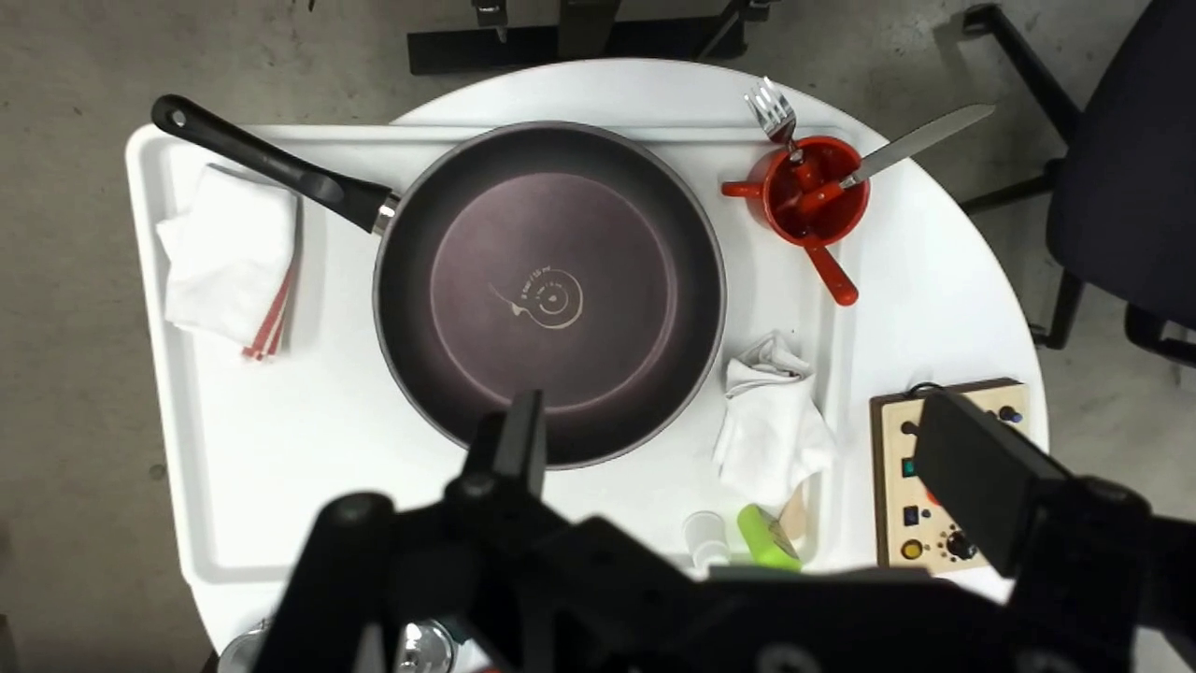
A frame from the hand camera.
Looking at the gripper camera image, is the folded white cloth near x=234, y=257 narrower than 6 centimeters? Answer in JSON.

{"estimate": false}

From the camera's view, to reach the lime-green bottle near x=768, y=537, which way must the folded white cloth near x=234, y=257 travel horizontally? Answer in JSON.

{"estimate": "right"}

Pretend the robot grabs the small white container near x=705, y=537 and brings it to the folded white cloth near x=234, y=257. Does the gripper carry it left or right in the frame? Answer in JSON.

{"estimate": "left"}

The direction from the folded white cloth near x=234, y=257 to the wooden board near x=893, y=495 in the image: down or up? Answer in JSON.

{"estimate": "down"}

